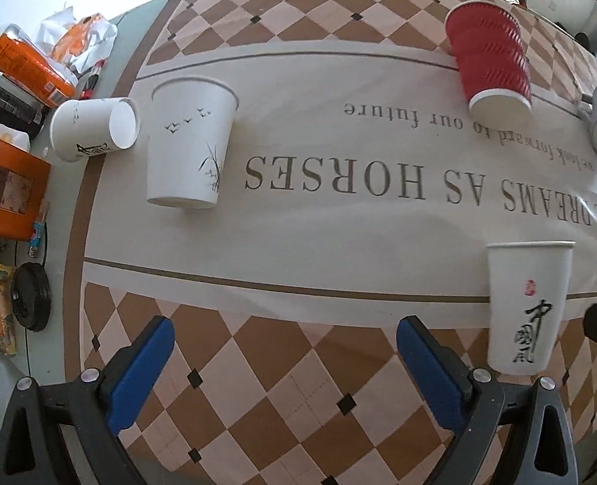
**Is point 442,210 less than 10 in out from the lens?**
yes

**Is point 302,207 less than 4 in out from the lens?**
no

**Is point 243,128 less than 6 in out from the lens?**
no

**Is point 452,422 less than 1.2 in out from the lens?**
no

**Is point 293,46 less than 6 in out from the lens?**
no

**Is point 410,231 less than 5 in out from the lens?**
no

